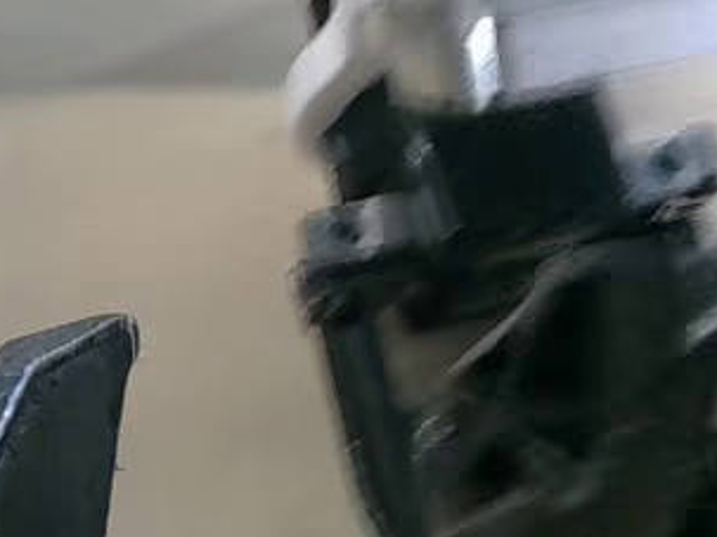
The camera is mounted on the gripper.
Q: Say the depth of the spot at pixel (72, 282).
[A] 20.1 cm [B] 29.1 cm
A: A
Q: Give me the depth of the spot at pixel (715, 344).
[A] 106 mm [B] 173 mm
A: A
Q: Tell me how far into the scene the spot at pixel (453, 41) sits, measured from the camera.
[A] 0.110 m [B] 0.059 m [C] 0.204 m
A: A
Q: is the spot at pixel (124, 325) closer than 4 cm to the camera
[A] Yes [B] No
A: B
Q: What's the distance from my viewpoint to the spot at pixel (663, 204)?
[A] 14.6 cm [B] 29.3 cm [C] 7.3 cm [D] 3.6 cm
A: A
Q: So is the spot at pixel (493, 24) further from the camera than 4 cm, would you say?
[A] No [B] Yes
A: B
